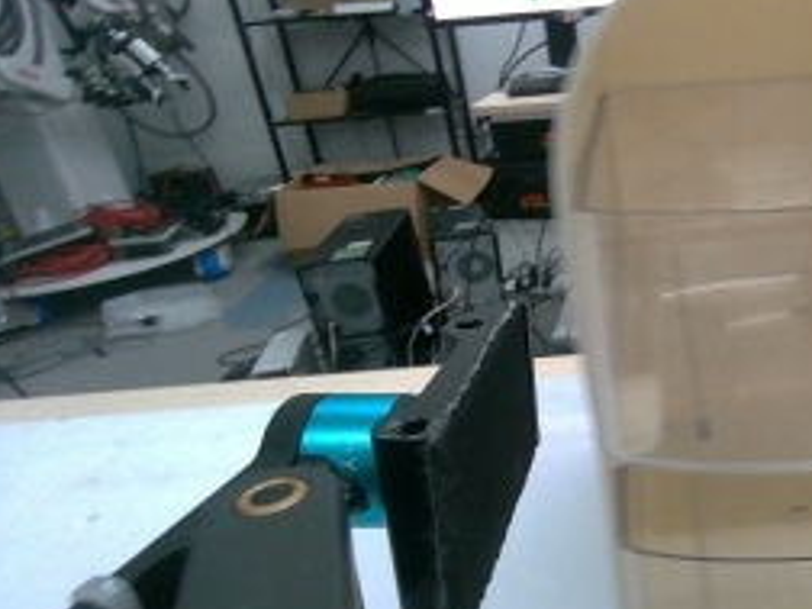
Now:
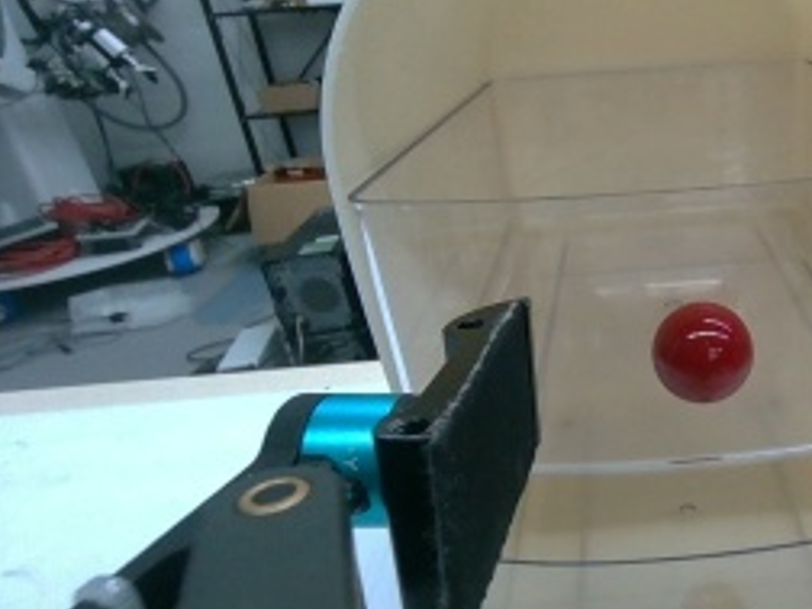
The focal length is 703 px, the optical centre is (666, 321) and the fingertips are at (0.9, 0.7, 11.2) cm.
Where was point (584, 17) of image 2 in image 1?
[698, 31]
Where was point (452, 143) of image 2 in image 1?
[601, 152]
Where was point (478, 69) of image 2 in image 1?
[597, 80]
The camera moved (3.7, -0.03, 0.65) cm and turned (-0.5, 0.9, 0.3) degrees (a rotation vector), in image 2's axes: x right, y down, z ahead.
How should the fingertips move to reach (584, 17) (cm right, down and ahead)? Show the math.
Same point in image 1: (698, 31)
Lens distortion: small
Corrected for the turn = (698, 31) rotated by (0.5, -0.9, -0.3) degrees = (685, 24)
Disparity in x = 685 - 584 = 101 px
Pixels from centre = 685 - 666 = 19 px
Depth = (focal length × move right - pixels from centre × move ahead) / disparity = (703 × 3.7 - 19 × 0.65) / 101 = (2601.1 - 12.35) / 101 = 2588.75 / 101 = 25.6 cm
Right of the camera = (x - centre x) × depth / focal length = (584 - 666) × 25.6 / 703 = -3.0 cm
Down from the camera = (y - centre y) × depth / focal length = (17 - 321) × 25.6 / 703 = -11.1 cm
Offset = (right, down, depth) - fingertips = (-3.0, -11.1, 25.6) - (0.9, 0.7, 11.2) = (-3.9, -11.8, 14.4) cm
Is that point where the fingertips would close? no
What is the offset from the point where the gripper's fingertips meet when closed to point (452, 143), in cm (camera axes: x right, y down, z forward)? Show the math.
Same point in image 1: (601, 152)
Lens distortion: small
Corrected for the turn = (601, 152) rotated by (0.5, -0.9, -0.3) degrees = (589, 146)
Disparity in x = 589 - 452 = 137 px
Pixels from centre = 589 - 666 = -77 px
Depth = (focal length × move right - pixels from centre × move ahead) / disparity = (703 × 3.7 - (-77) × 0.65) / 137 = (2601.1 - (-50.05)) / 137 = 2651.15 / 137 = 19.4 cm
Right of the camera = (x - centre x) × depth / focal length = (452 - 666) × 19.4 / 703 = -5.9 cm
Down from the camera = (y - centre y) × depth / focal length = (143 - 321) × 19.4 / 703 = -4.9 cm
Offset = (right, down, depth) - fingertips = (-5.9, -4.9, 19.4) - (0.9, 0.7, 11.2) = (-6.8, -5.6, 8.2) cm
Is that point where the fingertips would close? no
